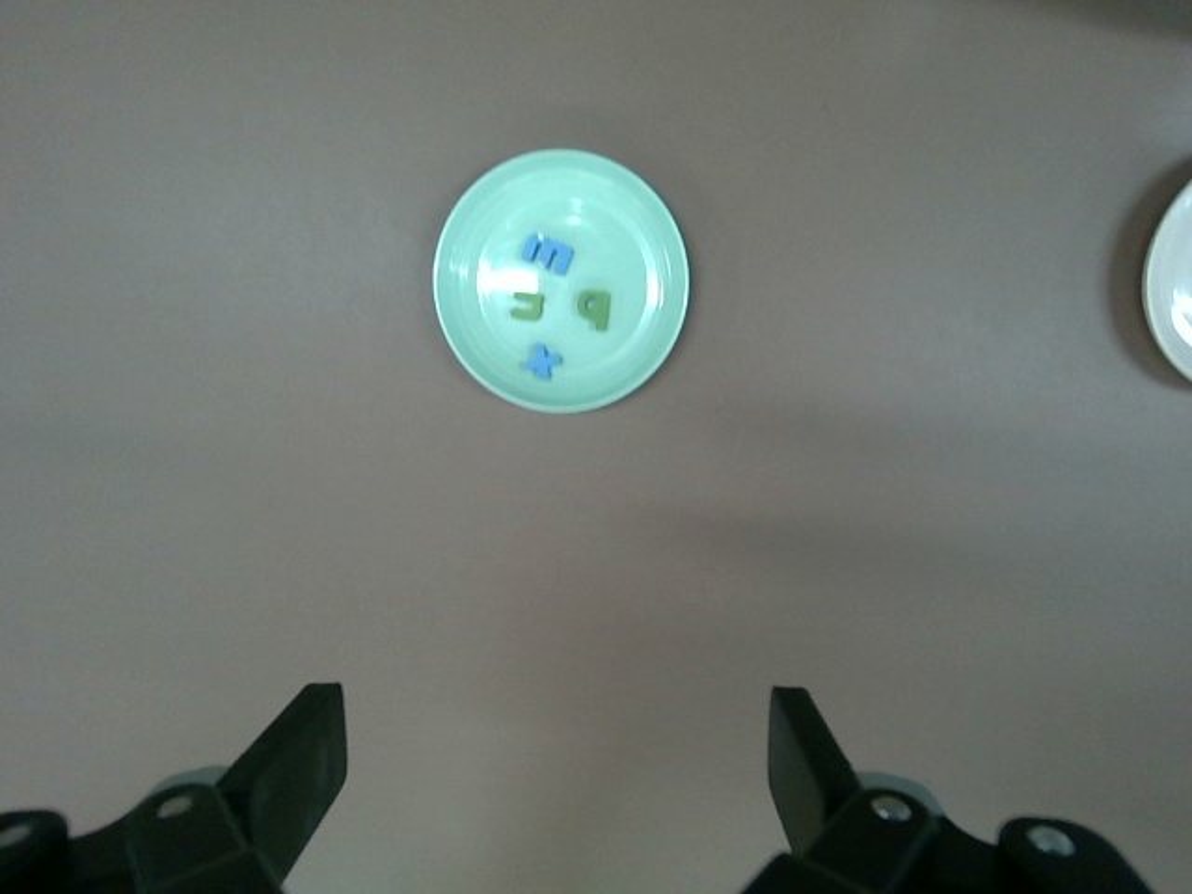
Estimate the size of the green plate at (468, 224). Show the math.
Actual size ≈ 20.3 cm
Edge pixels: (561, 149), (561, 412)
Size in the image = 412 − 149 = 263 px
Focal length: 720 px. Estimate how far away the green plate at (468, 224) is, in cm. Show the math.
Depth = focal length × actual size / size in the image = 720 × 20.3 / 263 = 55.6 cm
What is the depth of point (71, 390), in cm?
60.3
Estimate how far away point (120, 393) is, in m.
0.604
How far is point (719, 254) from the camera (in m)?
0.586
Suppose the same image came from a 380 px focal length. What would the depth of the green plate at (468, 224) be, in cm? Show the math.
Depth = focal length × actual size / size in the image = 380 × 20.3 / 263 = 29.3 cm
